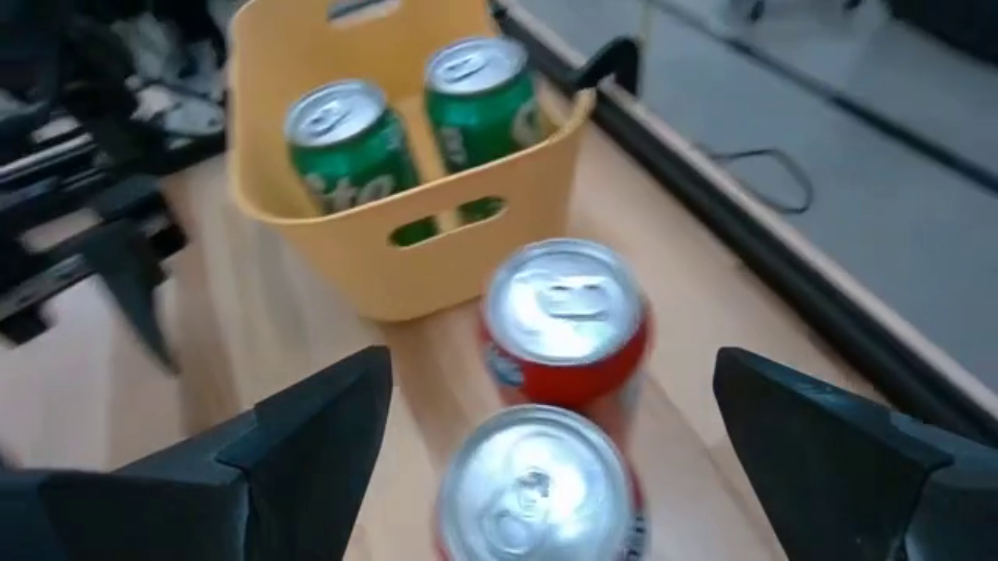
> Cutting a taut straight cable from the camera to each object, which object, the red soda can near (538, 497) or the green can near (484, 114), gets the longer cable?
The green can
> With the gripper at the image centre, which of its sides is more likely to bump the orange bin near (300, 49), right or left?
Left
